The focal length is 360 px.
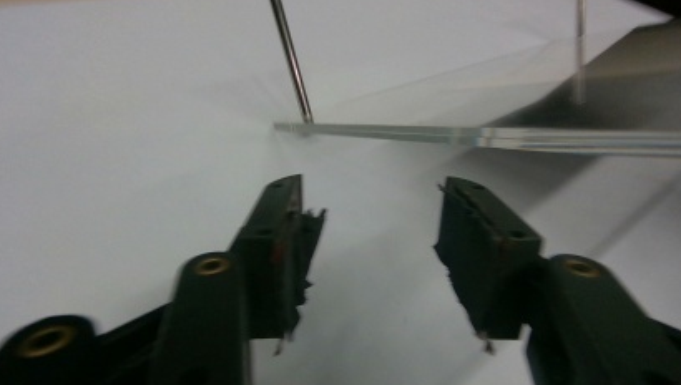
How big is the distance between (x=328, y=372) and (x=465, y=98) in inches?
8.20

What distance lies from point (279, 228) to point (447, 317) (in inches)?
3.90

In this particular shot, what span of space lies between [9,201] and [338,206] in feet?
0.47

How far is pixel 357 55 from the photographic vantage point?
281mm

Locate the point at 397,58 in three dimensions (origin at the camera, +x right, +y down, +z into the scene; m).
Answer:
(0.045, -0.106, 0.285)

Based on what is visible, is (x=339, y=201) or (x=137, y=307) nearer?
(x=137, y=307)

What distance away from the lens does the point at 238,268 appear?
2.67 inches

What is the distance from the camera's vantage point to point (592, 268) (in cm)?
6.7

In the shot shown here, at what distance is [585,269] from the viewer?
6.7 centimetres

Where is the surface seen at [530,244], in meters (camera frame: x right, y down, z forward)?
(0.038, 0.010, 0.071)

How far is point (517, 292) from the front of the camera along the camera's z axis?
7.4cm

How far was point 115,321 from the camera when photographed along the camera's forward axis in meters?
0.12

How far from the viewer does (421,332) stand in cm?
14.0

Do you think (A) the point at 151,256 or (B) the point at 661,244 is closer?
(A) the point at 151,256

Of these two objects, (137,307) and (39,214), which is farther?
(39,214)

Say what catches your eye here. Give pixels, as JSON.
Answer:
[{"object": "rod", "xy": [291, 62]}]

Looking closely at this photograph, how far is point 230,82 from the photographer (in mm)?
235

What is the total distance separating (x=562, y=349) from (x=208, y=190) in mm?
154
